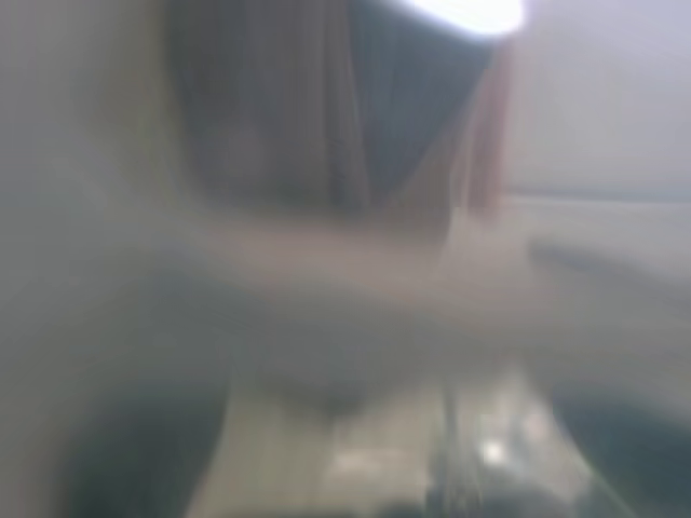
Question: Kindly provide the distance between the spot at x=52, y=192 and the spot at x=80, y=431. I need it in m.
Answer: 0.075 meters.

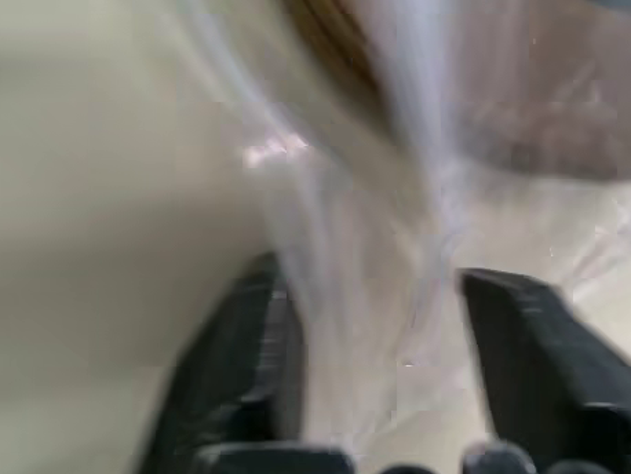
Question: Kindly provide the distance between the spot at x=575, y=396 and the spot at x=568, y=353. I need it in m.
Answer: 0.007 meters.

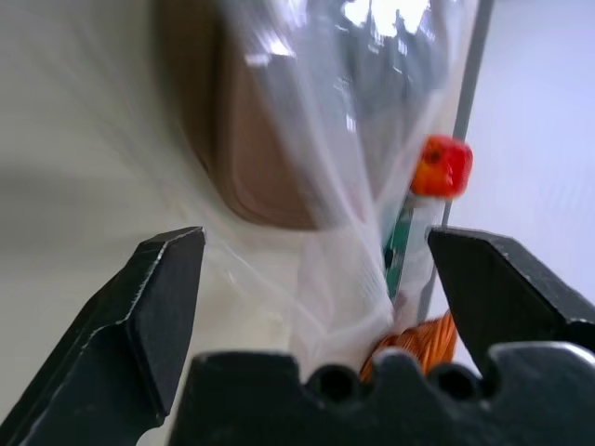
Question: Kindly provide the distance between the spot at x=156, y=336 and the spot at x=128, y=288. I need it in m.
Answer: 0.010 meters.

